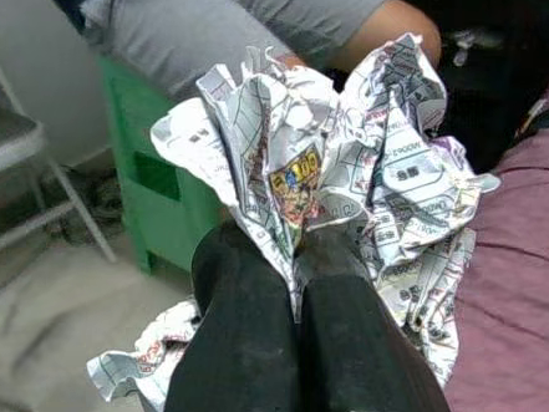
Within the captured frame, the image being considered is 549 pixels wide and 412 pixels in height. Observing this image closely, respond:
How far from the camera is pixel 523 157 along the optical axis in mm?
671

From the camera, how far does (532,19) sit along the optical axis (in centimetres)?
101.1

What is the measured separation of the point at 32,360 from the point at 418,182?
1.092 m

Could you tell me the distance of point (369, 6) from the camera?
79.0 cm

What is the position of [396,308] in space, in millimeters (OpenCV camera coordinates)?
(26, 22, 110)

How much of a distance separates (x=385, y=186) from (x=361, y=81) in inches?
0.91

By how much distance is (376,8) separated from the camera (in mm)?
789

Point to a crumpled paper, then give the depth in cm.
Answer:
[345, 177], 10.3 cm

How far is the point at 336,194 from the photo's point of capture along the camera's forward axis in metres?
0.101

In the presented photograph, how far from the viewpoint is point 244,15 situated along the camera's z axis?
687 millimetres

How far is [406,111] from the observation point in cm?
11.4

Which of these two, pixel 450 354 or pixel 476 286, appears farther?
pixel 476 286

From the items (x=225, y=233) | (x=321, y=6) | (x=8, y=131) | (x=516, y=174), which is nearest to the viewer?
(x=225, y=233)

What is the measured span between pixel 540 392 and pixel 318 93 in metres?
0.363

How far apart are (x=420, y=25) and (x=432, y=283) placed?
0.750m

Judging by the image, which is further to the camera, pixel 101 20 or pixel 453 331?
pixel 101 20

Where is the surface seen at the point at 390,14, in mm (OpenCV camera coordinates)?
(173, -288, 785)

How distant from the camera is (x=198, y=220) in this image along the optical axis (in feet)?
3.050
